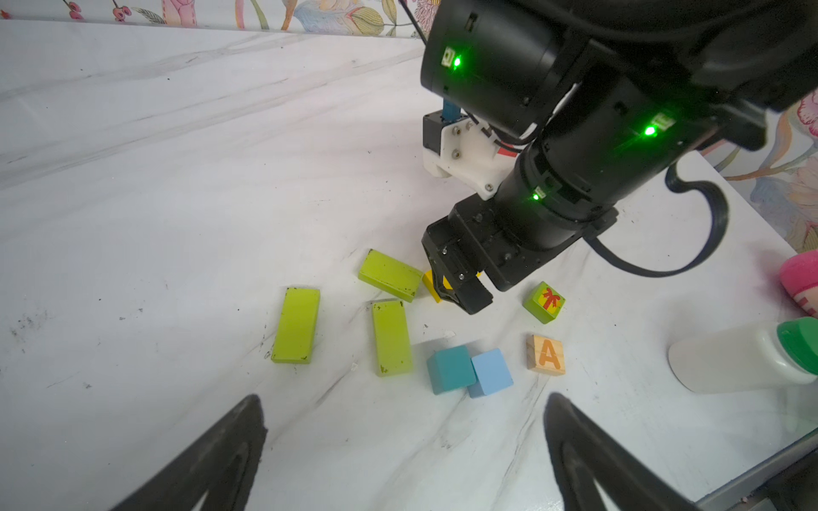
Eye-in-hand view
Query: If this photo were printed as a transparency, would the brown block at (546,359) appear on the left or right when viewed face-up?
Result: Right.
Query: Sweeping sideways from the photo's centre, which direction gets you to the brown block at (546,359) before you hit the edge, left or right?
Result: Right.
